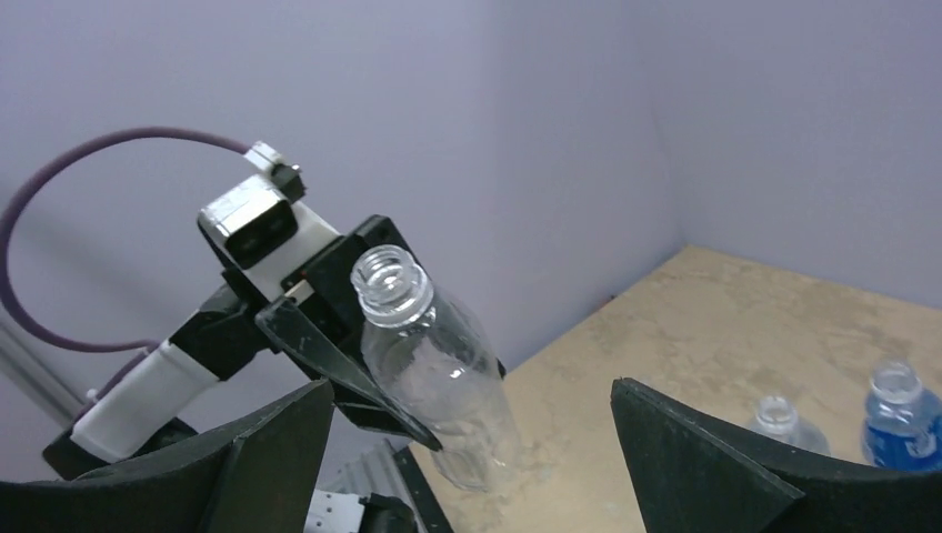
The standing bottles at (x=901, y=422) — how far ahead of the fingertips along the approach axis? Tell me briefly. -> 0.113 m along the approach axis.
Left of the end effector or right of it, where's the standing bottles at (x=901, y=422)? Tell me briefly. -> I'm going with right.
